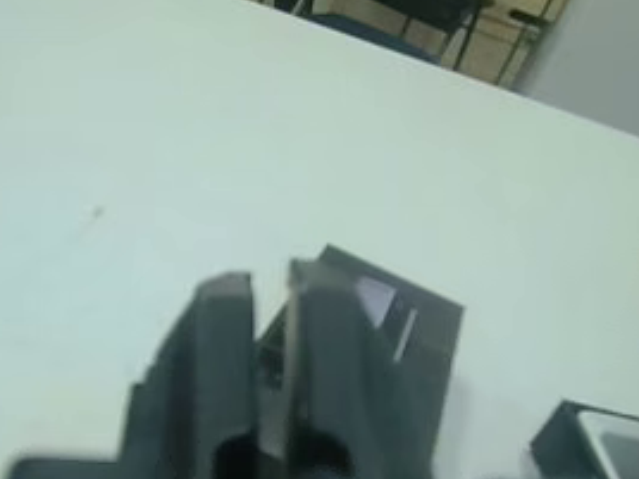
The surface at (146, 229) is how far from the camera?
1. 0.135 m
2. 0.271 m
2
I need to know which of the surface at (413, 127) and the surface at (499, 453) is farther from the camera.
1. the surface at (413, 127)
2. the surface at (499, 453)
1
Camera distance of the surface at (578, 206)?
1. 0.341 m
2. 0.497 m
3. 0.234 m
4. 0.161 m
2
